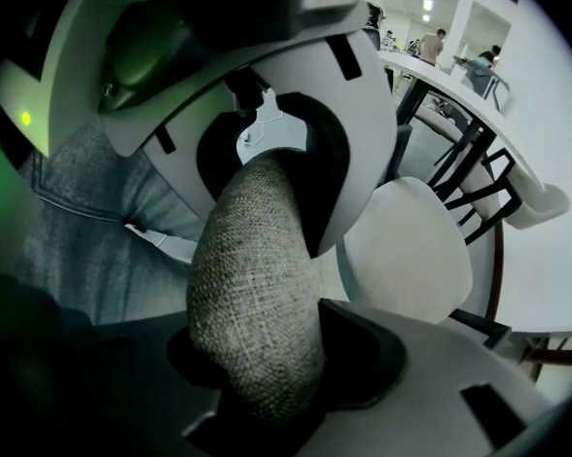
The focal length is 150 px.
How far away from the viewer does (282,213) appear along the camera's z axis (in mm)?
71

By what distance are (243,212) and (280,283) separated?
0.035m

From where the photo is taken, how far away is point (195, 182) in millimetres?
64

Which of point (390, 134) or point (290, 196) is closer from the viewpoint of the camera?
point (390, 134)

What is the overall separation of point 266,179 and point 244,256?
0.040 metres

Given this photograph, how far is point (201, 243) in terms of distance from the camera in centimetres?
6.1

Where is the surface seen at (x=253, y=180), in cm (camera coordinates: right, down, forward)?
(-1.6, -2.4, 6.9)

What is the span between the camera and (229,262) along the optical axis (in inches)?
2.17

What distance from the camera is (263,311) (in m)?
0.053

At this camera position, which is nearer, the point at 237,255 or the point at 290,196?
the point at 237,255

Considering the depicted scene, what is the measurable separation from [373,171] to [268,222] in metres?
0.053

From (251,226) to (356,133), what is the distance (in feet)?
0.187

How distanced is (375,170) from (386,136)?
0.015 metres

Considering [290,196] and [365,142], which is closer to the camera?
[365,142]

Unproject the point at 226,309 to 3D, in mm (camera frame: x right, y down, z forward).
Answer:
(-23, 31, 49)

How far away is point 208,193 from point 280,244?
0.148 feet

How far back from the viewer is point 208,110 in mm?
45

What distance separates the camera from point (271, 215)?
0.220ft

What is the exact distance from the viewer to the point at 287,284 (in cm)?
6.3

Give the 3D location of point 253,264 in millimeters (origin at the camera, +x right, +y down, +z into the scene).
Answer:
(-13, 15, 57)

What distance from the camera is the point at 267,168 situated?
0.075 metres
